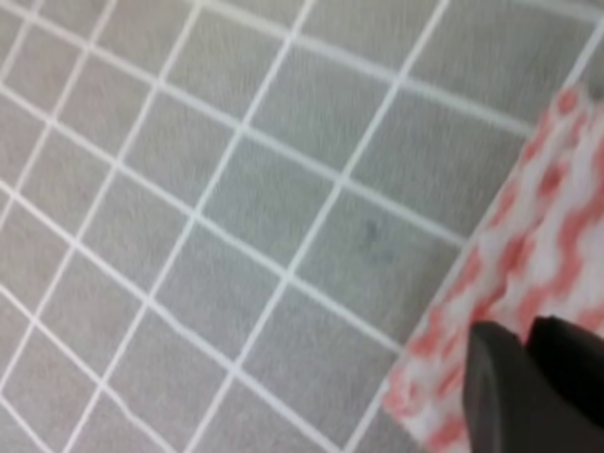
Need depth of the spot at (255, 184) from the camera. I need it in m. The spot at (255, 184) sits about 0.213m away.
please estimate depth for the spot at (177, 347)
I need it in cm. Its depth is about 22.0cm.
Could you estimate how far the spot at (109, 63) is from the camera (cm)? Somewhere near 25.4cm.
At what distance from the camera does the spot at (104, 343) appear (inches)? 9.3in or so.
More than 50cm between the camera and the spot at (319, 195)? no
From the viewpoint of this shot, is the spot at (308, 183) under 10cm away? no
